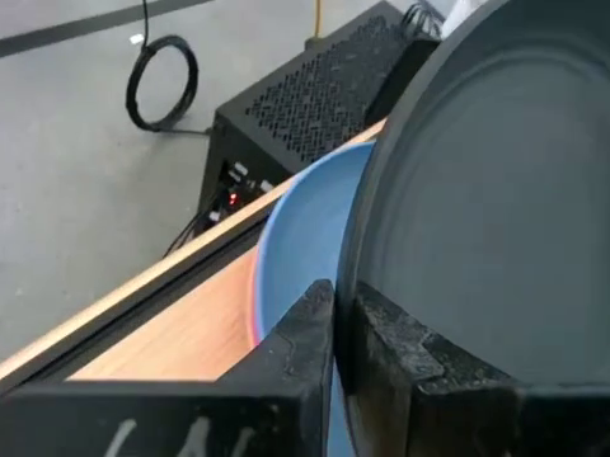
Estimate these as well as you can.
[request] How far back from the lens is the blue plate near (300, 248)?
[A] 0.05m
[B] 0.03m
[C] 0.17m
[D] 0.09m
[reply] [C] 0.17m
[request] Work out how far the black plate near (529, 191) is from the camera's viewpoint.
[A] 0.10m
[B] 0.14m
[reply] [B] 0.14m
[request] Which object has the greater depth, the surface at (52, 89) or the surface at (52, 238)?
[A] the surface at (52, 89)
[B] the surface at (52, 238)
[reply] [A] the surface at (52, 89)
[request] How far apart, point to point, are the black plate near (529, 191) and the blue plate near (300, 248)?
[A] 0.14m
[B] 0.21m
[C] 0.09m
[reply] [C] 0.09m
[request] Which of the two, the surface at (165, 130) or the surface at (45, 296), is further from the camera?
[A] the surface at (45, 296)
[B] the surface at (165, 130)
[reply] [B] the surface at (165, 130)
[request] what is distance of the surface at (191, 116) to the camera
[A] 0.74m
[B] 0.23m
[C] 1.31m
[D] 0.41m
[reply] [C] 1.31m
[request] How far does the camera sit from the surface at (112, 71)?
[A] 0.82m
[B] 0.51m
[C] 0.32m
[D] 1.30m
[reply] [D] 1.30m
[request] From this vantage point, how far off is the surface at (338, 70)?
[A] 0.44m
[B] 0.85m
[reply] [B] 0.85m
